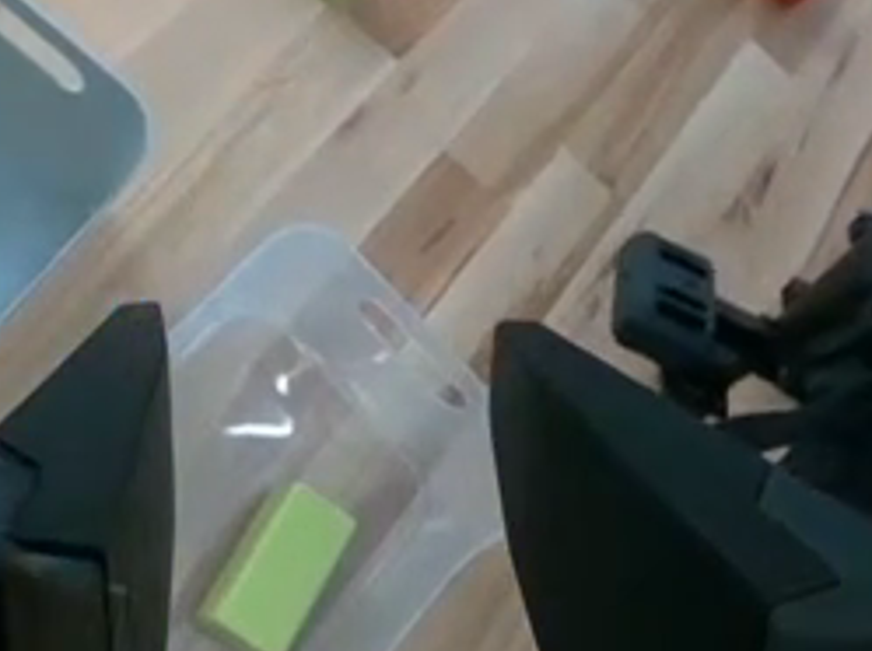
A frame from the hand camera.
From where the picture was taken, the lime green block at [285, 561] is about 0.43 metres away.
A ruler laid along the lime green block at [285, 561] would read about 0.06 metres.
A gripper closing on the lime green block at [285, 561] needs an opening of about 0.03 metres.
